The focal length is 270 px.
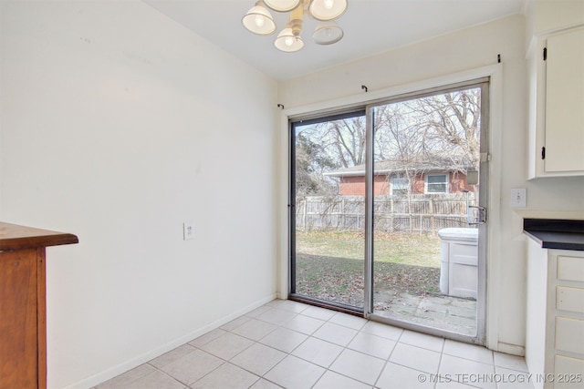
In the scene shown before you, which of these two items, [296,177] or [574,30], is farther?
[296,177]

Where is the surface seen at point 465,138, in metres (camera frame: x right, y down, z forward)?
(1.38, -0.44, 2.17)

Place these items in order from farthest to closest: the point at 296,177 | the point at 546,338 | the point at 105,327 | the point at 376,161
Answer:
1. the point at 296,177
2. the point at 376,161
3. the point at 105,327
4. the point at 546,338

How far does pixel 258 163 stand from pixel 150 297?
5.11 feet

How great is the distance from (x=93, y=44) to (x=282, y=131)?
5.95 ft

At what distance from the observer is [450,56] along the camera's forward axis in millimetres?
2176

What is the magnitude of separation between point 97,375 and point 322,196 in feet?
7.38

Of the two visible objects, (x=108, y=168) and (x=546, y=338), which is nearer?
(x=546, y=338)

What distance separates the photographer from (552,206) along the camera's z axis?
183 cm

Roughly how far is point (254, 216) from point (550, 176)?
90.6 inches

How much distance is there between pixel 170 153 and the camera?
2.04 m

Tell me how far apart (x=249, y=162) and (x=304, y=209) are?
809 millimetres

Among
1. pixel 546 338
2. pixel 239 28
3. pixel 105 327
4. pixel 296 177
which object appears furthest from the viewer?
pixel 296 177

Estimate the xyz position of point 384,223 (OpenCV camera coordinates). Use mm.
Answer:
(862, 272, 2537)

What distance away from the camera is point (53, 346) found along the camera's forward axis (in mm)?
1468

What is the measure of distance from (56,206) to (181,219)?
767 mm

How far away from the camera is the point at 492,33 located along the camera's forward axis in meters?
2.02

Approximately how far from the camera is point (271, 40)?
2.31m

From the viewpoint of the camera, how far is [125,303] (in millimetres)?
1782

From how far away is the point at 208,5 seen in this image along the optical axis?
6.15ft

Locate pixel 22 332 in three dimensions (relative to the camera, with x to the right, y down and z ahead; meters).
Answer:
(-0.62, 0.32, 0.63)

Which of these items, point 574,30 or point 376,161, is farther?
point 376,161

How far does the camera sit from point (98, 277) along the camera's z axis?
1652mm
